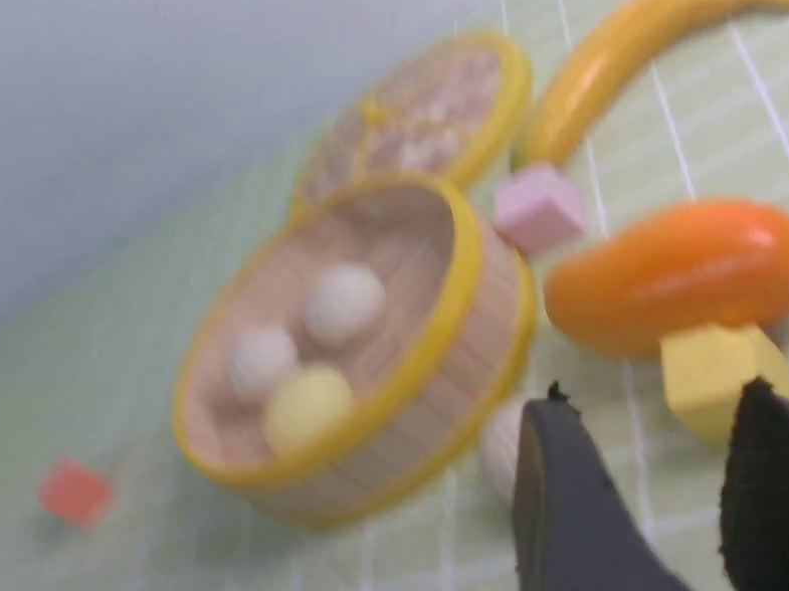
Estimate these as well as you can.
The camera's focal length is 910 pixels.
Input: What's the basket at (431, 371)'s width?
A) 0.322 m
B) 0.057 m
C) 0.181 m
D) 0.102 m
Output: C
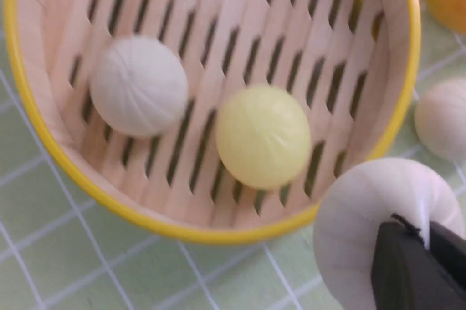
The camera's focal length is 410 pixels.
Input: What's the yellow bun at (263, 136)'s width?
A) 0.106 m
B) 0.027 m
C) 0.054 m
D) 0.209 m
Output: C
